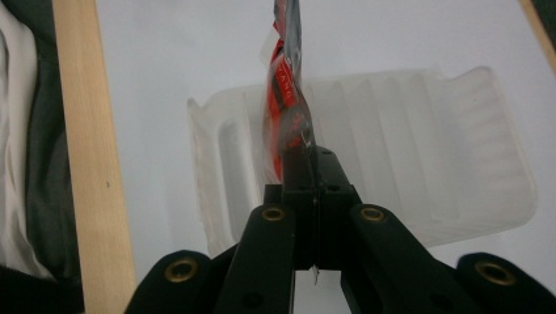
In this picture, how far from the camera is point [539, 199]? [millimetres] Answer in JSON.
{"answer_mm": 300}
need distance the glossy red packet at [286, 98] to point [19, 24]
[millimetres] Answer in JSON.
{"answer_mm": 370}
Say the depth of point [19, 24]. [millimetres] Answer in JSON.
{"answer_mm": 317}
Point [74, 17] is how far from point [327, 224]? [millimetres] Answer in JSON.
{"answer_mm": 371}
